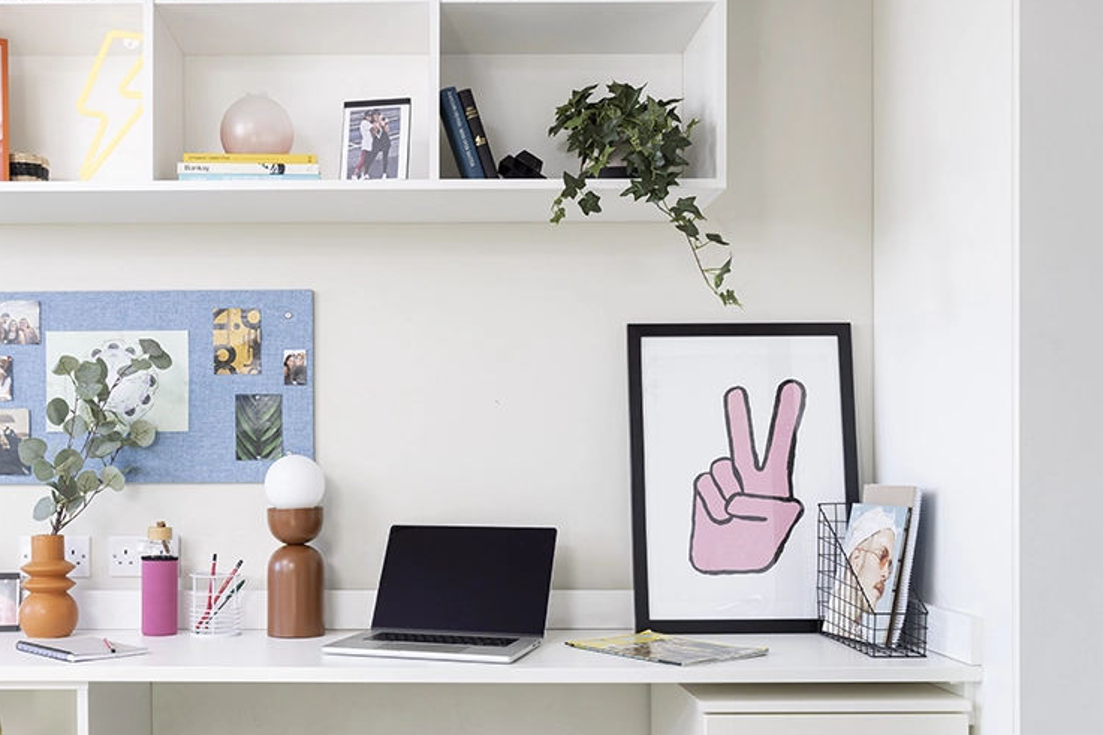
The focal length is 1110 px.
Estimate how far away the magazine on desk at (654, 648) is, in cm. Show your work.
Edges: (566, 643), (767, 653)
Actual span ≈ 37.9 cm
Span in the image = √((767 - 566)² + (653 - 643)²) = 201 px
Depth = focal length · actual span / span in the image = 1110 · 37.9 / 201 = 209.3 cm
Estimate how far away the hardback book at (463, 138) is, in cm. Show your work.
Edges: (441, 89), (480, 179)
Actual span ≈ 19.3 cm
Span in the image = √((480 - 441)² + (179 - 89)²) = 98 px
Depth = focal length · actual span / span in the image = 1110 · 19.3 / 98 = 218.6 cm
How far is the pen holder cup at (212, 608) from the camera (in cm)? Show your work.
Edges: (216, 575), (216, 635)
Actual span ≈ 12.6 cm
Span in the image = 635 - 575 = 60 px
Depth = focal length · actual span / span in the image = 1110 · 12.6 / 60 = 233.1 cm
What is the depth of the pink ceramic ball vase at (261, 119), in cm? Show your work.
Edges: (219, 129), (293, 129)
Actual span ≈ 15.2 cm
Span in the image = 293 - 219 = 74 px
Depth = focal length · actual span / span in the image = 1110 · 15.2 / 74 = 228.0 cm
